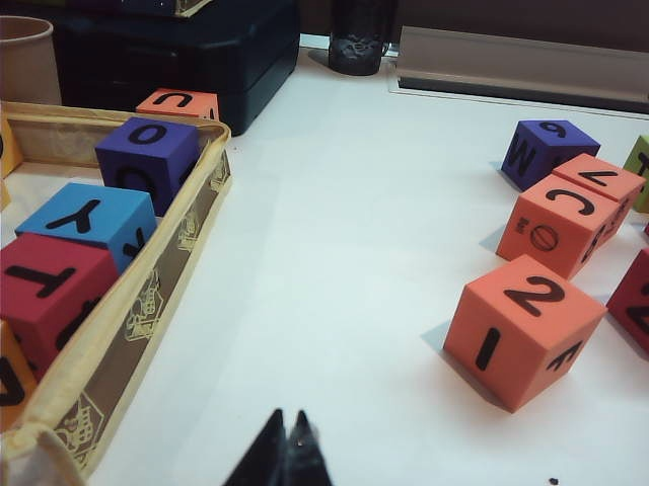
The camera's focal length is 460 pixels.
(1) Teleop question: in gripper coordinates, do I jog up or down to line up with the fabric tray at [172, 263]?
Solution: For pointing at the fabric tray at [172, 263], the required vertical shift in the gripper's own frame is down.
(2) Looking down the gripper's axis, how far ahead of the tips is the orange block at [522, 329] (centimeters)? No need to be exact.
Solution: Around 10 centimeters to go.
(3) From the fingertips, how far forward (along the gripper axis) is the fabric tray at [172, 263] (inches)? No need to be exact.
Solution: Something like 7 inches.
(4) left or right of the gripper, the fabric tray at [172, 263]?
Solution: Confirmed: left.
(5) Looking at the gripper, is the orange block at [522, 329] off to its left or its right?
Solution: Pretty sure it's right.
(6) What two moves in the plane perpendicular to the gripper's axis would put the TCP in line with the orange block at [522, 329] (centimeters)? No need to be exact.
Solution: You'd move 10 centimeters to the right and 6 centimeters down.
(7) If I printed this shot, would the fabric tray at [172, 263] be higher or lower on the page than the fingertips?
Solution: In the shot, the fabric tray at [172, 263] appears higher than the fingertips.
